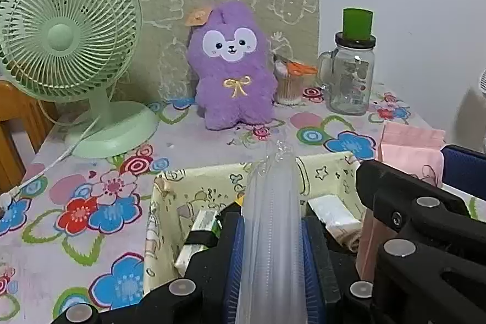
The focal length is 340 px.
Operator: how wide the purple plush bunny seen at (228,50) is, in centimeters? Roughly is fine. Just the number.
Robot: 12
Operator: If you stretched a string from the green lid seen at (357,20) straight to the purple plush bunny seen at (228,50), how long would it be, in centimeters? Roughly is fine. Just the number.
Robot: 22
